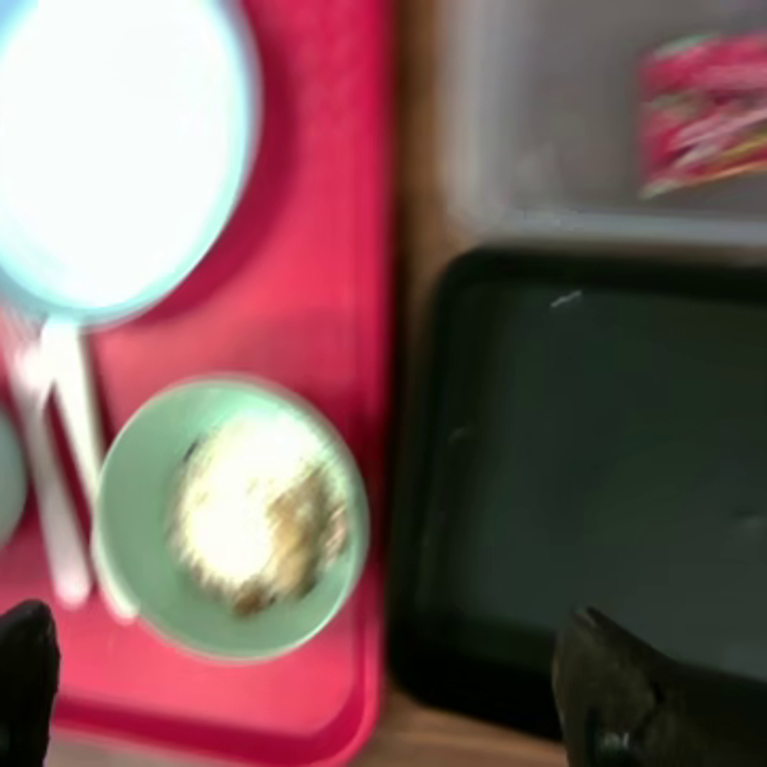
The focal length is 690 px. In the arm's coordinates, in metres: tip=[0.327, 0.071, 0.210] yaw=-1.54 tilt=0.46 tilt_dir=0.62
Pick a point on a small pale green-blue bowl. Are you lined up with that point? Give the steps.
Small pale green-blue bowl: pixel (190, 616)
Where the gripper would land: (439, 439)
Offset right in the image ≈ -0.108 m
Offset up in the image ≈ -0.083 m
Image right, in the arm's axes = (cos(yaw), sin(yaw)) = (cos(-1.54), sin(-1.54)) = (0.031, -1.000)
Image up, in the arm's axes = (-sin(yaw), cos(yaw)) = (1.000, 0.031)
Move = offset right * image right + offset up * image up = -0.108 * (0.031, -1.000) + (-0.083) * (1.000, 0.031) = (-0.086, 0.105) m
New position = tip + move = (0.327, 0.071) + (-0.086, 0.105) = (0.241, 0.176) m
Length of the move = sqrt((-0.086)^2 + 0.105^2) = 0.136 m
Lined up (within 0.02 m)? 0.136 >= 0.02, so no
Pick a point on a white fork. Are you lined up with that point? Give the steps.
White fork: pixel (20, 337)
Where the gripper would land: (439, 439)
Offset right in the image ≈ -0.219 m
Offset up in the image ≈ 0.044 m
Image right, in the arm's axes = (cos(yaw), sin(yaw)) = (cos(-1.54), sin(-1.54)) = (0.031, -1.000)
Image up, in the arm's axes = (-sin(yaw), cos(yaw)) = (1.000, 0.031)
Move = offset right * image right + offset up * image up = -0.219 * (0.031, -1.000) + 0.044 * (1.000, 0.031) = (0.037, 0.220) m
New position = tip + move = (0.327, 0.071) + (0.037, 0.220) = (0.364, 0.291) m
Length of the move = sqrt(0.037^2 + 0.220^2) = 0.223 m
Lined up (within 0.02 m)? 0.223 >= 0.02, so no
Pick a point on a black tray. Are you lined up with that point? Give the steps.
Black tray: pixel (697, 444)
Where the gripper would land: (439, 439)
Offset right in the image ≈ 0.101 m
Offset up in the image ≈ 0.002 m
Image right, in the arm's axes = (cos(yaw), sin(yaw)) = (cos(-1.54), sin(-1.54)) = (0.031, -1.000)
Image up, in the arm's axes = (-sin(yaw), cos(yaw)) = (1.000, 0.031)
Move = offset right * image right + offset up * image up = 0.101 * (0.031, -1.000) + 0.002 * (1.000, 0.031) = (0.005, -0.101) m
New position = tip + move = (0.327, 0.071) + (0.005, -0.101) = (0.332, -0.030) m
Length of the move = sqrt(0.005^2 + (-0.101)^2) = 0.101 m
Lined up (within 0.02 m)? 0.101 >= 0.02, so no
